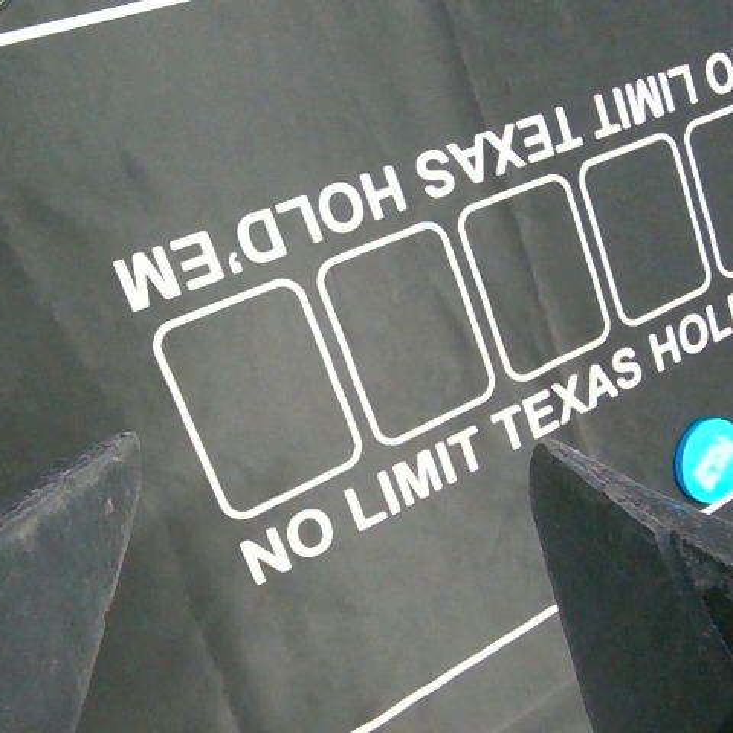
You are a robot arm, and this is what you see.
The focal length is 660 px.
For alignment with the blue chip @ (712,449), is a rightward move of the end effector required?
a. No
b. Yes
b.
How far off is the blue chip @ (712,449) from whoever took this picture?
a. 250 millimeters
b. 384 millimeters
b.
